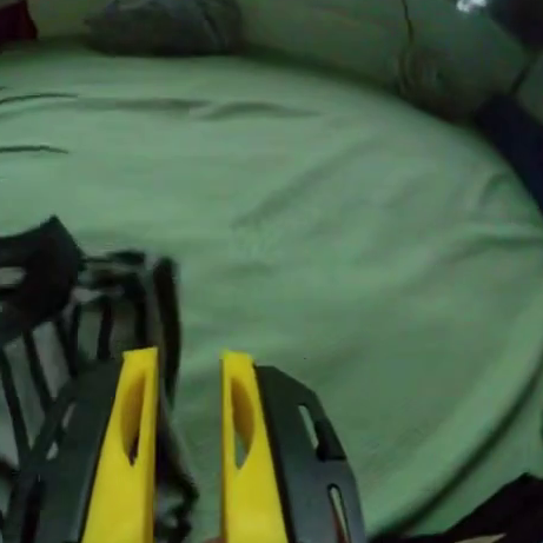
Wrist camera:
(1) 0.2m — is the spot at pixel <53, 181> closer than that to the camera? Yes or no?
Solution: No.
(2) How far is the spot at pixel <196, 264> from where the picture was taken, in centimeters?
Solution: 37.1cm, roughly.
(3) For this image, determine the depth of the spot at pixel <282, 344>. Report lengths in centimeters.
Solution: Around 32.7cm.
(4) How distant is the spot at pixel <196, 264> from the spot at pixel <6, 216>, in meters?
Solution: Somewhere around 0.274m.
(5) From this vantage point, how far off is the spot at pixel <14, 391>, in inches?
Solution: Roughly 8.4in.
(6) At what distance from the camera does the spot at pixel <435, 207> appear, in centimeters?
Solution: The camera is 61.5cm from the spot at pixel <435, 207>.
